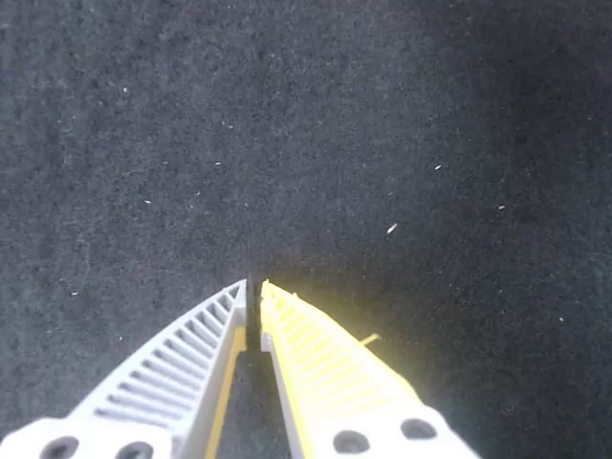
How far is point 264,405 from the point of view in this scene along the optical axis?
132 mm

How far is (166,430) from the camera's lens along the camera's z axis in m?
0.07

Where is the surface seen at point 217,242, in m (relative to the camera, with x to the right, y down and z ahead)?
(-0.025, 0.006, 0.137)

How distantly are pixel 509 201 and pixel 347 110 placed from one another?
5.9 centimetres

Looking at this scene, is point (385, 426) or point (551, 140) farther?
point (551, 140)

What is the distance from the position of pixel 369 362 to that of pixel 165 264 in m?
0.07

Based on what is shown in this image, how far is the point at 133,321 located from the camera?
0.13 metres

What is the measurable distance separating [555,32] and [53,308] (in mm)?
183

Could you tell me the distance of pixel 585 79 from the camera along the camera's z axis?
14.2 cm

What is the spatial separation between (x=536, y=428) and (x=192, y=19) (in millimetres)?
168

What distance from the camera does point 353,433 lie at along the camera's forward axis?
7.4cm

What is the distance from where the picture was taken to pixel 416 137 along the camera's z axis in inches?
5.52

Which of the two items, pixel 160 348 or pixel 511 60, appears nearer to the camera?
pixel 160 348

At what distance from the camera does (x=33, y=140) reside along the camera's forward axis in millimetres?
139

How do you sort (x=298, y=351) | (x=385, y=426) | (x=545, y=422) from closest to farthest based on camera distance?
(x=385, y=426) → (x=298, y=351) → (x=545, y=422)

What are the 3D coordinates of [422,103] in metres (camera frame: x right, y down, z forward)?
(0.041, -0.039, 0.141)

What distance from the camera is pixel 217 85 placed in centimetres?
14.1

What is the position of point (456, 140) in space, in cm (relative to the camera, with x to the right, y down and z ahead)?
(5.2, -2.7, 14.0)

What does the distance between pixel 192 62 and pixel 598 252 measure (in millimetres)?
143

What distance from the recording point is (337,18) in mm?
143

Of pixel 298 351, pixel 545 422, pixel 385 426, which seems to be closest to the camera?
pixel 385 426

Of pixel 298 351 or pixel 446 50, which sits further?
pixel 446 50

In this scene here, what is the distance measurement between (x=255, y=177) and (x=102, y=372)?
7.6cm
